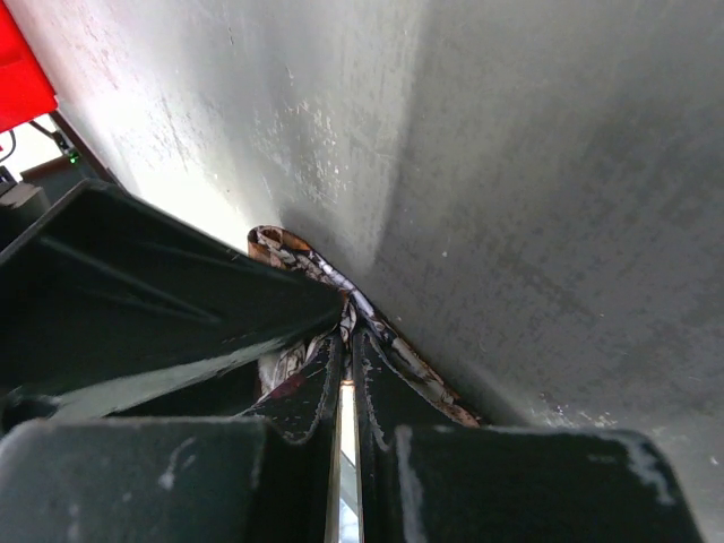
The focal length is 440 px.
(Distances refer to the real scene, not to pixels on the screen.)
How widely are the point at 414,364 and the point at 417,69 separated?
8.1cm

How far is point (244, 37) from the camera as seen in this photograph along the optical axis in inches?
4.32

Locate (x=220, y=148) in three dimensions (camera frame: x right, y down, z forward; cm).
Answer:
(-5.3, -4.7, 16.5)

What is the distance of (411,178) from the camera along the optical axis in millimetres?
90

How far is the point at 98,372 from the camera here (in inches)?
3.86

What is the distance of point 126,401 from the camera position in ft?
0.346

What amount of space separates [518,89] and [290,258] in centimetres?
10.0

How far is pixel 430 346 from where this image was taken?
12.3 centimetres

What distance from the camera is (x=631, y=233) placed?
0.061 meters

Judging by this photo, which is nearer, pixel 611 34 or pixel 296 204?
pixel 611 34

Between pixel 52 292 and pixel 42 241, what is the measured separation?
0.044ft

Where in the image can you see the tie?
(421,371)

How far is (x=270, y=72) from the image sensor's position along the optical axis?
0.109 m

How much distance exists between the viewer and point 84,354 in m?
0.102

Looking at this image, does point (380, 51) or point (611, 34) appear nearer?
point (611, 34)

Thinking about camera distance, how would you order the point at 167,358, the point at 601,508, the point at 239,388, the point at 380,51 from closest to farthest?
the point at 601,508, the point at 380,51, the point at 167,358, the point at 239,388

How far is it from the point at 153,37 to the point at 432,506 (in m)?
0.181

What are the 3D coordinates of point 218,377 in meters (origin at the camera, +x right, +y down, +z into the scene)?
(-0.043, 0.031, 0.134)
